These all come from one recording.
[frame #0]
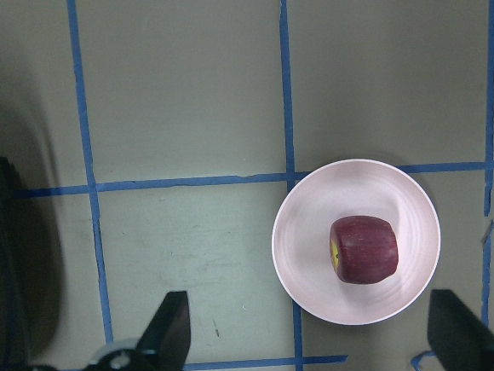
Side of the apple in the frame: right.
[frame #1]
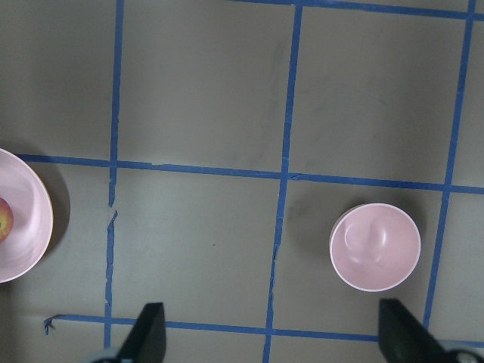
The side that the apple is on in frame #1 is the left.
